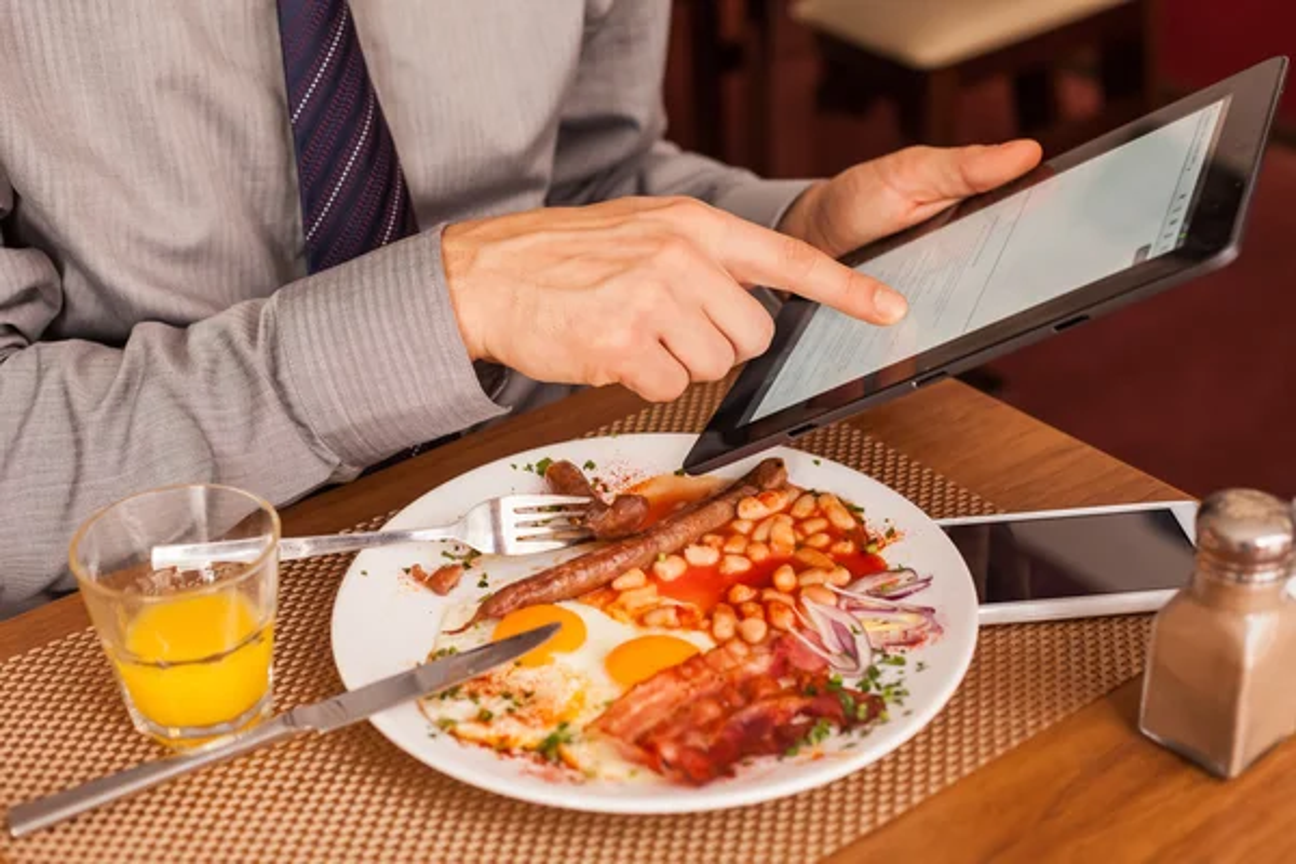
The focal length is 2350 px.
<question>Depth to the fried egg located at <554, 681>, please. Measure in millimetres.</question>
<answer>approximately 890 millimetres</answer>
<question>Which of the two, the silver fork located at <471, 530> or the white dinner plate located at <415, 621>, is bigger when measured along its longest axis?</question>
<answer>the white dinner plate</answer>
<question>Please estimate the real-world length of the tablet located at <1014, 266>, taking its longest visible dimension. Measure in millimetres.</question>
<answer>approximately 291 millimetres</answer>
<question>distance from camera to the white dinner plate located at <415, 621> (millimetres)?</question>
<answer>approximately 929 millimetres</answer>
